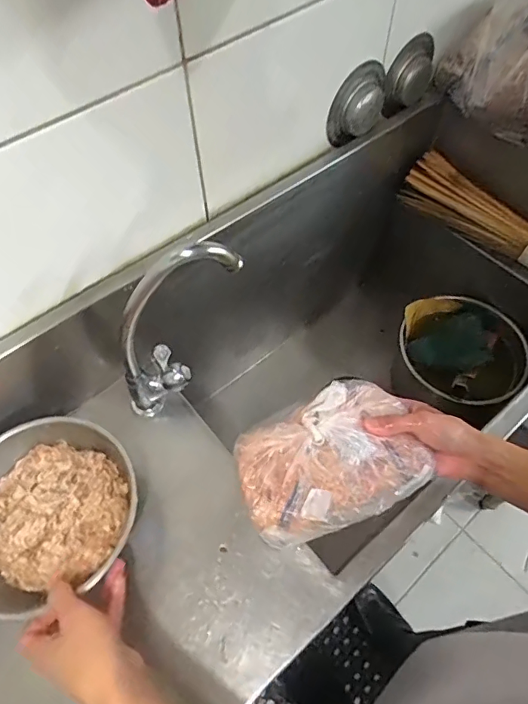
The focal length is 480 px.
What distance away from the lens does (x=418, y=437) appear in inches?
19.81

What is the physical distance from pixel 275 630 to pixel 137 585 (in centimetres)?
15.2

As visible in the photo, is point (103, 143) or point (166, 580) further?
point (166, 580)

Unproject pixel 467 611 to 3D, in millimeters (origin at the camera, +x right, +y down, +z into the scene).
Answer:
(543, 693, 1272)

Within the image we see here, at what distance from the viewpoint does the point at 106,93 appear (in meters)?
0.409

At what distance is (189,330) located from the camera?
697 millimetres

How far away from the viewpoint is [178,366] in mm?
568

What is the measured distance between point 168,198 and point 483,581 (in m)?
1.318

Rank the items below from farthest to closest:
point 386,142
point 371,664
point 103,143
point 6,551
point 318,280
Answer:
point 371,664 → point 318,280 → point 386,142 → point 6,551 → point 103,143

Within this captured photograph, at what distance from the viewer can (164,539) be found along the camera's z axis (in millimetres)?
529

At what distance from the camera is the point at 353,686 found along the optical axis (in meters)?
1.174

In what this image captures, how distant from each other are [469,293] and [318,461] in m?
0.479

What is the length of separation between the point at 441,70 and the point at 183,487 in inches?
26.80

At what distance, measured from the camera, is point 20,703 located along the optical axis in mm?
451

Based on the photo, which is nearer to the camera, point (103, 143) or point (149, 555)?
point (103, 143)

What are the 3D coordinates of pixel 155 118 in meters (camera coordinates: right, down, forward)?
(-0.102, -0.220, 0.448)

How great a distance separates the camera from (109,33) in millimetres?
375

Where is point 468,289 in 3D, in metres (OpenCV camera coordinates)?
(0.346, -0.106, 0.807)

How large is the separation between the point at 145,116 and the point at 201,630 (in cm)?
50.3

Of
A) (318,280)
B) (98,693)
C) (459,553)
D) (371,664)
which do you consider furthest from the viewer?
(459,553)

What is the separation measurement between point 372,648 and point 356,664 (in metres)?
0.055

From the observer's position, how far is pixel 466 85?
65.4 cm

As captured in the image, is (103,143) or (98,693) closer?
(98,693)
